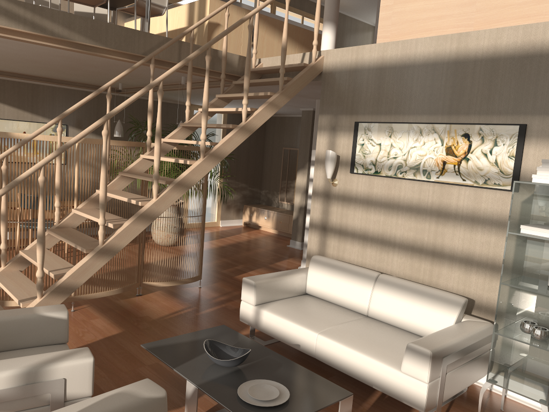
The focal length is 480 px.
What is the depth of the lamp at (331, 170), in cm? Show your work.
Edge pixels: (330, 150), (332, 185)
Physical size ≈ 34.8 cm
Apparent size = √((332 - 330)² + (185 - 150)²) = 35 px
Depth = focal length · physical size / apparent size = 480 · 34.8 / 35 = 477.3 cm
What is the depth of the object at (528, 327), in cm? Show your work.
Edge pixels: (520, 324), (537, 324)
Physical size ≈ 11.0 cm
Apparent size = 537 - 520 = 17 px
Depth = focal length · physical size / apparent size = 480 · 11.0 / 17 = 310.6 cm
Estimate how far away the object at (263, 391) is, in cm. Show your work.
Edge pixels: (248, 391), (279, 391)
Physical size ≈ 17.7 cm
Apparent size = 279 - 248 = 31 px
Depth = focal length · physical size / apparent size = 480 · 17.7 / 31 = 274.1 cm
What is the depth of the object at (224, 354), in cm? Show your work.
Edge pixels: (203, 345), (247, 356)
Physical size ≈ 29.0 cm
Apparent size = √((247 - 203)² + (356 - 345)²) = 45 px
Depth = focal length · physical size / apparent size = 480 · 29.0 / 45 = 309.3 cm
